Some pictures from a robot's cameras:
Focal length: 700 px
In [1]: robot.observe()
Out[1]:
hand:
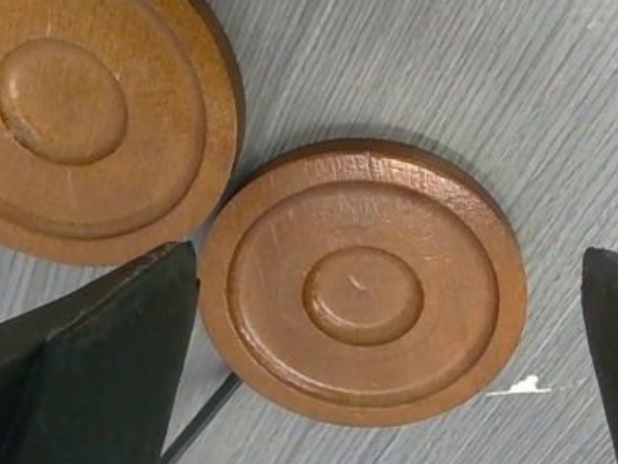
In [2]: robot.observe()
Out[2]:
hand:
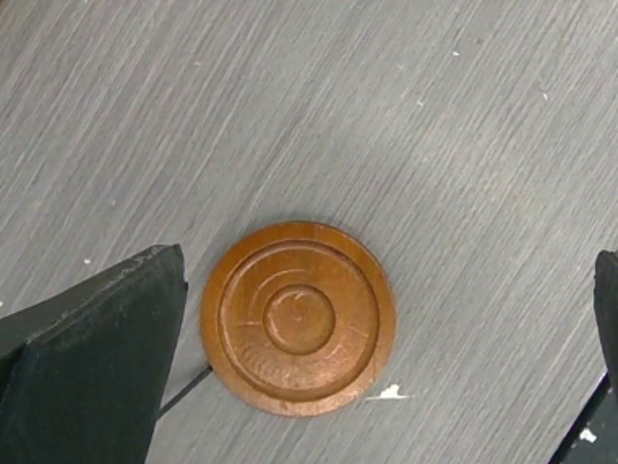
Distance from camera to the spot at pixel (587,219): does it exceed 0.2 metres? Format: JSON {"result": true}
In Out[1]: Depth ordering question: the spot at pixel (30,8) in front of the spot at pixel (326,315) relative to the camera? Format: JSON {"result": true}
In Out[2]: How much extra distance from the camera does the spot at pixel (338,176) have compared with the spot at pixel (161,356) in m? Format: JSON {"result_m": 0.258}
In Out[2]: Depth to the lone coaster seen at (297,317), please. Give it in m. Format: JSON {"result_m": 0.405}
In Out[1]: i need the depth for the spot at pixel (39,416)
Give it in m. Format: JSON {"result_m": 0.092}
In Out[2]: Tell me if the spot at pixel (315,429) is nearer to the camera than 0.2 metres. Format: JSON {"result": false}
